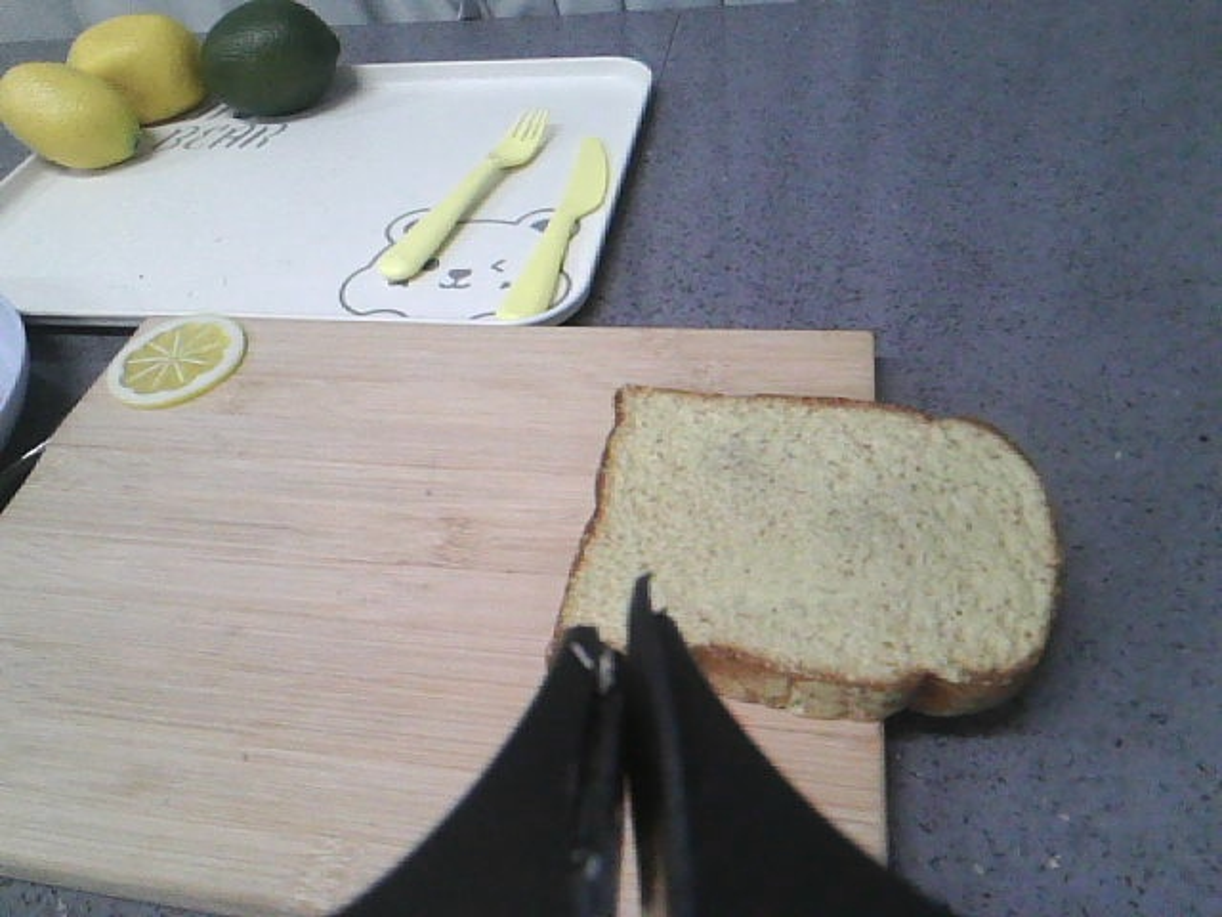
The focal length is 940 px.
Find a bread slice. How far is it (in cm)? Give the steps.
Position in the image: (850, 558)
Edge pixels: (594, 514), (1055, 598)
Size in the image = √((1055 - 594)² + (598 - 514)²) = 469 px
Physical size ≈ 13.7 cm
Depth = focal length · physical size / size in the image = 940 · 13.7 / 469 = 27.5 cm
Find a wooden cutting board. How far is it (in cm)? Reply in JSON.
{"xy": [281, 587], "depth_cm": 31.9}
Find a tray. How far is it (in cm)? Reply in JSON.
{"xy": [256, 218], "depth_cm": 51.8}
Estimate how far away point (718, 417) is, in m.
0.329
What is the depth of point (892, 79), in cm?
55.9
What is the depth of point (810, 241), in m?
0.453
